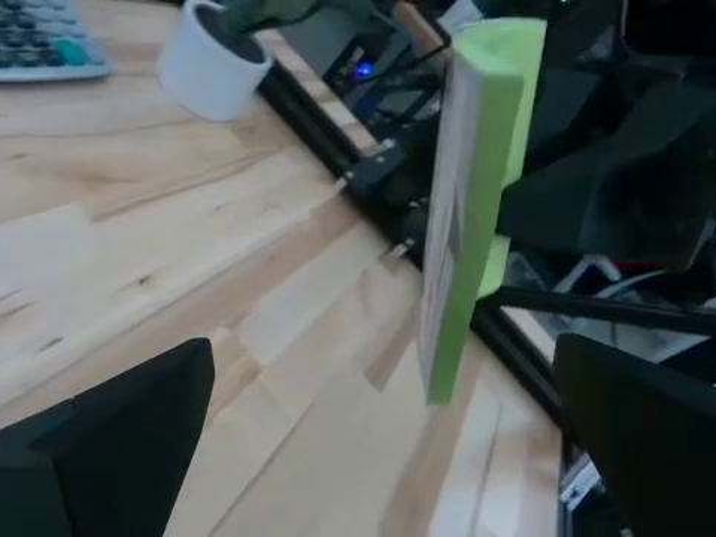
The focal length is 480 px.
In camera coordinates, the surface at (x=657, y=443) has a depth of 78 millimetres.
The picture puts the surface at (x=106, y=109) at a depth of 407 millimetres.
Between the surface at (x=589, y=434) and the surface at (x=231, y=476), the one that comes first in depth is the surface at (x=589, y=434).
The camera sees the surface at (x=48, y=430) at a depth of 62 millimetres.
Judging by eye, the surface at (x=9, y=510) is 49 millimetres from the camera.
